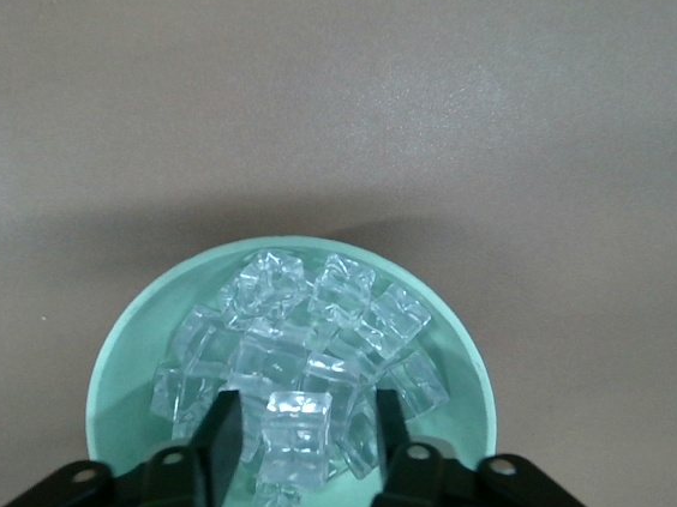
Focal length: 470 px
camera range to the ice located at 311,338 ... 19.2 cm
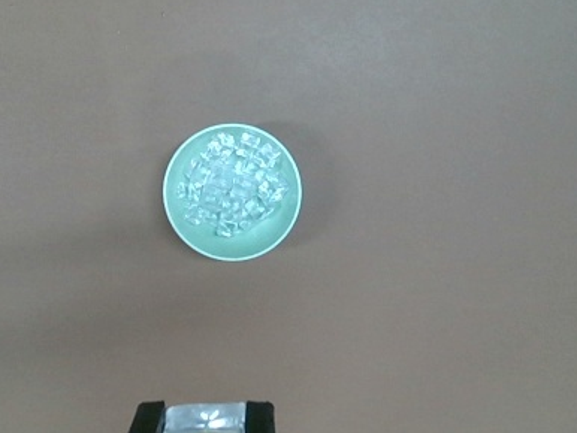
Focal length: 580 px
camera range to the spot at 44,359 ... 63.5 cm
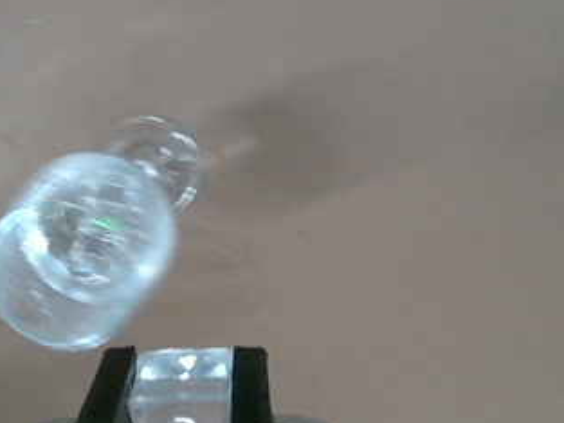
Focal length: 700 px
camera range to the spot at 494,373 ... 51.0 cm
